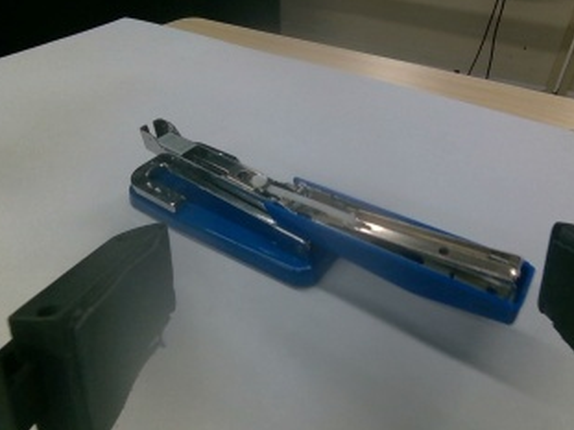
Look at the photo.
Q1. Any idea how far the point at x=207, y=41 is from the point at x=32, y=165?
(A) 9.4 in
(B) 14.3 in
A1. A

Q2. Less than 10 in between the lens and the point at x=207, y=41?
(A) No
(B) Yes
A2. A

Q3. Looking at this photo, is the point at x=13, y=251 farther from the camera than the point at x=32, y=165?
(A) No
(B) Yes
A3. A

Q4. What distance is the point at x=250, y=323 from the camera at?
(A) 29.7 in
(B) 7.0 in
(C) 14.4 in
A4. B

Q5. Given the point at x=318, y=91 and the point at x=408, y=37, return the one closer to the camera.
(A) the point at x=408, y=37
(B) the point at x=318, y=91
A5. B

Q6. How far away does the point at x=475, y=107 sit from the point where this was shot?
(A) 20.8 in
(B) 6.7 in
(C) 11.8 in
(D) 3.8 in
A6. C

